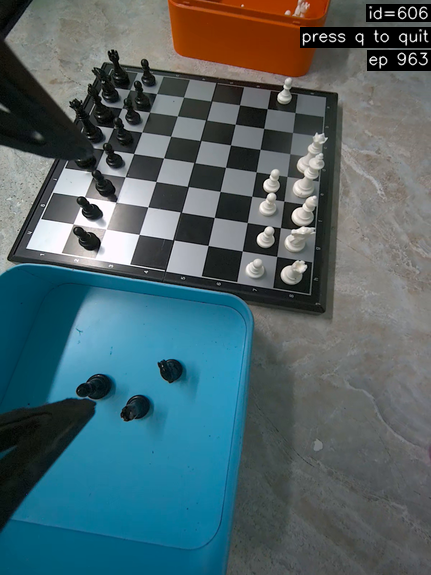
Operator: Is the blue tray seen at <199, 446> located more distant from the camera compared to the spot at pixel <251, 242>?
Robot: no
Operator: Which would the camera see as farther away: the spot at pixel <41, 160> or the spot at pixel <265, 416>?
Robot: the spot at pixel <41, 160>
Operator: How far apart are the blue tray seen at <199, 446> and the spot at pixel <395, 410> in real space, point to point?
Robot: approximately 6.3 inches
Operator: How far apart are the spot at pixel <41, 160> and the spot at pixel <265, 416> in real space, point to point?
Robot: approximately 13.9 inches
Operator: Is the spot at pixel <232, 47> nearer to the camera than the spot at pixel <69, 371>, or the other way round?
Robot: the spot at pixel <69, 371>
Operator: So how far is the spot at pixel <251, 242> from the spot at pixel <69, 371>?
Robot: approximately 7.6 inches
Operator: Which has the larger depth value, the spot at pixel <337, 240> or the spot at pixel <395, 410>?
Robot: the spot at pixel <337, 240>
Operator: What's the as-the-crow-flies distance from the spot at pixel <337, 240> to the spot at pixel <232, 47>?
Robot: approximately 11.3 inches
